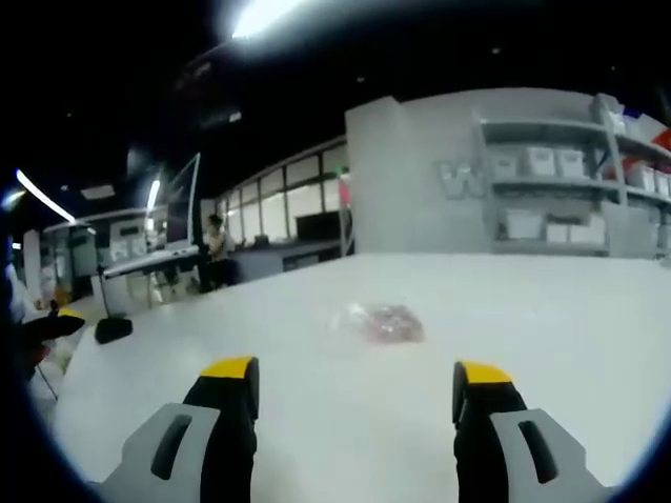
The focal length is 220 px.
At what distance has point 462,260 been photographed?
738 mm

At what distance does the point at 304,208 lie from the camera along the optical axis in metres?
4.091

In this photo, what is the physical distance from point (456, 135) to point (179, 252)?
9.181 ft

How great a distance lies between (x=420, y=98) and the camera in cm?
224.0

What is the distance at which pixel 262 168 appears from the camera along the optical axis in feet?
14.940

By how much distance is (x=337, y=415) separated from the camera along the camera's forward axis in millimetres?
139

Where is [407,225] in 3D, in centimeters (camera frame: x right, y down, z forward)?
(85.0, -31.0, 254.3)

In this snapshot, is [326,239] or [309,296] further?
[326,239]

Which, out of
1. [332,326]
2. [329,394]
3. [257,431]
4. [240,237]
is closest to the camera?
[257,431]

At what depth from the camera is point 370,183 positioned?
8.826 ft

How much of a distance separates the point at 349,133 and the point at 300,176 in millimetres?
1591

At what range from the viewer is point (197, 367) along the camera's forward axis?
0.200 metres

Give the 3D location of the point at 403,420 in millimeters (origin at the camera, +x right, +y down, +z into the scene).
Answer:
(48, 123, 124)

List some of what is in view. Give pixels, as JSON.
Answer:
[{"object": "white tabletop", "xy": [546, 346]}, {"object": "resealable bag", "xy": [380, 322]}]

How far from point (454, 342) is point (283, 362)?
0.199 meters

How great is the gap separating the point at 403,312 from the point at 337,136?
369.6 cm

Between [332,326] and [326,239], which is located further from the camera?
[326,239]

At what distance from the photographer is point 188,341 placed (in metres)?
0.266
